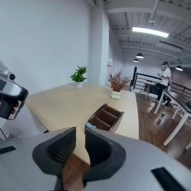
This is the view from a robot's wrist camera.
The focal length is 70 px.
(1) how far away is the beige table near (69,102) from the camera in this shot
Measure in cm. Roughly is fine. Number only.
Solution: 59
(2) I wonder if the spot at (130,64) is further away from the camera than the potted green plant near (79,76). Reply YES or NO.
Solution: YES
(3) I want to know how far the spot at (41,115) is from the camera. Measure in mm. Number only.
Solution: 372
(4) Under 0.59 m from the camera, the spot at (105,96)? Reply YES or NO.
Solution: NO
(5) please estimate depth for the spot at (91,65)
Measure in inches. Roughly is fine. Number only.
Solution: 61
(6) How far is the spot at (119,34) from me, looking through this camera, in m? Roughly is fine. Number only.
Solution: 2.72
